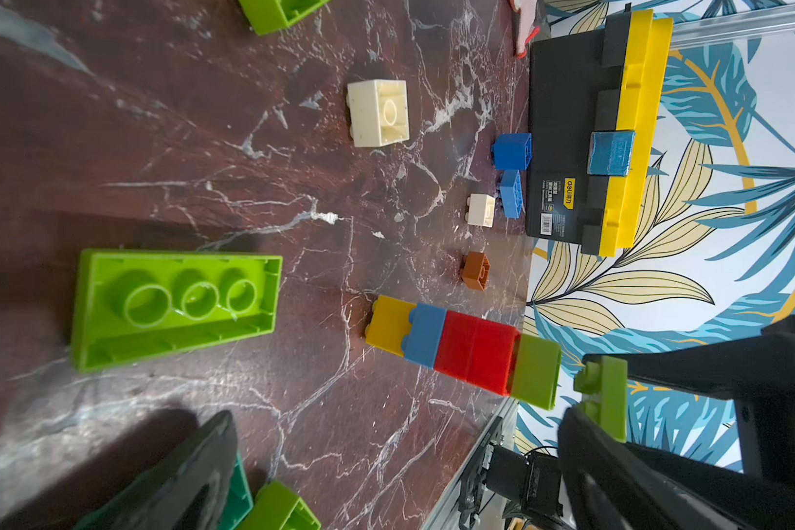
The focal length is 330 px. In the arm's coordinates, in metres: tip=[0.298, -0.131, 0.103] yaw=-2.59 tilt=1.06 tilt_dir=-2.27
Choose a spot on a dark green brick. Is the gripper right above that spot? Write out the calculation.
Dark green brick: at (240, 493)
Going straight down, the gripper lands at: (220, 343)
Error right in the image ≈ -0.010 m, ignoring height (the point only appears right of the landing spot because of the viewpoint)
Error up in the image ≈ -0.050 m
Image right, in the arm's axes = (cos(yaw), sin(yaw)) = (cos(-2.59), sin(-2.59)) = (-0.852, -0.524)
Image up, in the arm's axes = (-sin(yaw), cos(yaw)) = (0.524, -0.852)
Move = error right * image right + error up * image up = -0.010 * (-0.852, -0.524) + (-0.050) * (0.524, -0.852) = (-0.018, 0.048) m
Target = tip + move = (0.298, -0.131) + (-0.018, 0.048) = (0.280, -0.083) m
Length of the move = sqrt((-0.018)^2 + 0.048^2) = 0.051 m
Lined up (within 0.02 m)? 0.051 >= 0.02, so no
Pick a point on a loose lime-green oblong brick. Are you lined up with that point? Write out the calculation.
Loose lime-green oblong brick: at (172, 304)
Going straight down, the gripper lands at: (220, 343)
Error right in the image ≈ -0.020 m
Error up in the image ≈ 0.025 m
Image right, in the arm's axes = (cos(yaw), sin(yaw)) = (cos(-2.59), sin(-2.59)) = (-0.852, -0.524)
Image up, in the arm's axes = (-sin(yaw), cos(yaw)) = (0.524, -0.852)
Move = error right * image right + error up * image up = -0.020 * (-0.852, -0.524) + 0.025 * (0.524, -0.852) = (0.030, -0.011) m
Target = tip + move = (0.298, -0.131) + (0.030, -0.011) = (0.328, -0.142) m
Length of the move = sqrt(0.030^2 + (-0.011)^2) = 0.032 m
Lined up (within 0.02 m)? 0.032 >= 0.02, so no
